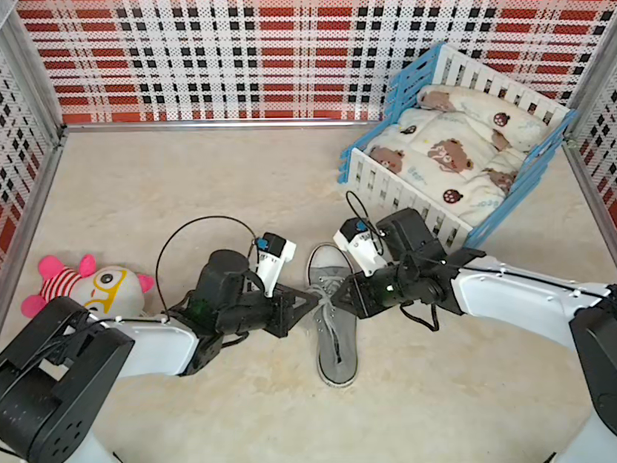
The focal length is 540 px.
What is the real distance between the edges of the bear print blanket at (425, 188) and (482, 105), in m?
0.206
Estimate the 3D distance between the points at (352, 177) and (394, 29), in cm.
31.2
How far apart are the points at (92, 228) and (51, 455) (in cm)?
65.7
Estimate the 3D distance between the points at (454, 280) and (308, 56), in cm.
65.6
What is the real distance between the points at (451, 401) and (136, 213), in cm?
67.1
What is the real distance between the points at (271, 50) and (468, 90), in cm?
41.2
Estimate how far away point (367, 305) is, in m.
0.798
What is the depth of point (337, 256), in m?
0.988
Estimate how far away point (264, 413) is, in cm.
84.5
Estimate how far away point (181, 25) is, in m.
1.096
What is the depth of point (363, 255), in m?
0.835
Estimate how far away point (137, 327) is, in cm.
57.7
